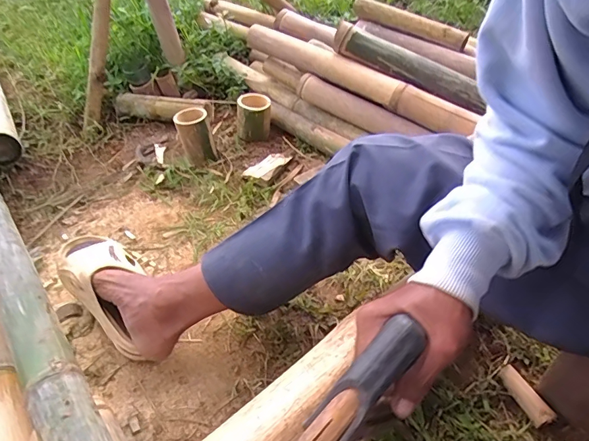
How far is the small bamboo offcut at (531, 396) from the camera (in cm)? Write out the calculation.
Edges: (501, 369), (549, 423)
Physical size ≈ 9.9 cm
Size in the image = sqrt((549 - 501)^2 + (423 - 369)^2) = 72 px
Focal length ≈ 430 px
Distance from the camera = focal length * physical size / size in the image = 430 * 9.9 / 72 = 59.1 cm
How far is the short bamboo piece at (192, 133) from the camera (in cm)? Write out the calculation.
Edges: (187, 108), (206, 163)
Physical size ≈ 14.1 cm
Size in the image = sqrt((206 - 187)^2 + (163 - 108)^2) = 58 px
Distance from the camera = focal length * physical size / size in the image = 430 * 14.1 / 58 = 104.5 cm
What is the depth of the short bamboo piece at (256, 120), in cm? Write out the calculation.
Edges: (253, 92), (253, 141)
Physical size ≈ 12.5 cm
Size in the image = 141 - 92 = 49 px
Distance from the camera = focal length * physical size / size in the image = 430 * 12.5 / 49 = 109.7 cm
